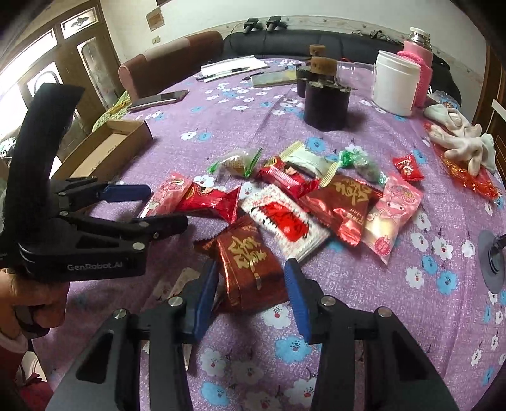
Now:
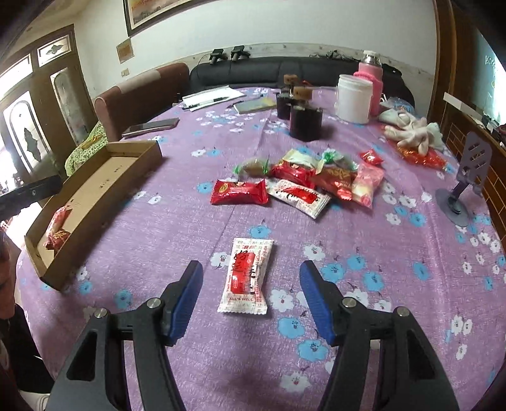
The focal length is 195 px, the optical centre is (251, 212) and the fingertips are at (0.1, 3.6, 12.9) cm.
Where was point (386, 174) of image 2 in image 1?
[425, 198]
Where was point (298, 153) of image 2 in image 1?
[303, 149]
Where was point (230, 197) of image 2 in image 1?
[192, 208]
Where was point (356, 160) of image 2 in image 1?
[386, 170]
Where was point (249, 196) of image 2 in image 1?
[214, 211]
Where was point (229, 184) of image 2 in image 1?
[196, 189]
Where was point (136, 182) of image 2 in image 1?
[120, 168]
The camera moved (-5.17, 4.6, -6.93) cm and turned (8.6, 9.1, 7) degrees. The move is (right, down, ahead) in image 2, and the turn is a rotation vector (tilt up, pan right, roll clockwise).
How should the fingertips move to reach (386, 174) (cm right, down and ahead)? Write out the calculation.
Same point in image 1: (425, 198)
Lens distortion: significant, but it mostly cancels in the depth
Corrected for the turn = (425, 198) rotated by (-8.6, -9.1, -7) degrees = (374, 210)
Disparity in y = 210 − 174 = 36 px
Pixels from centre = 210 − 212 = -2 px
Depth = (focal length × move down − pixels from centre × move ahead) ÷ disparity = (195 × 4.6 − (-2) × (-6.93)) ÷ 36 = (897 − 13.86) ÷ 36 = 883.14 ÷ 36 = 24.5 cm
Right of the camera ≈ 20.9 cm
Down from the camera ≈ -5.9 cm
From the fingertips = (right, down, depth) − fingertips = (20.9, -5.9, 24.5) − (0.1, 3.6, 12.9) = (20.8, -9.5, 11.6) cm
Would closing now pinch that exact spot? no
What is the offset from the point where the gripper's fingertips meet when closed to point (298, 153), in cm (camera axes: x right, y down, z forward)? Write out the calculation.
Same point in image 1: (303, 149)
Lens distortion: small
Corrected for the turn = (303, 149) rotated by (-8.6, -9.1, -7) degrees = (264, 178)
Disparity in x = 264 − 298 = -34 px
Pixels from centre = 264 − 251 = 13 px
Depth = (focal length × move right − pixels from centre × move ahead) ÷ disparity = (195 × (-5.17) − 13 × (-6.93)) ÷ (-34) = (-1008.15 − (-90.09)) ÷ (-34) = -918.06 ÷ (-34) = 27.0 cm
Right of the camera ≈ 6.8 cm
Down from the camera ≈ -8.7 cm
From the fingertips = (right, down, depth) − fingertips = (6.8, -8.7, 27.0) − (0.1, 3.6, 12.9) = (6.7, -12.3, 14.1) cm
Would closing now pinch that exact spot? no
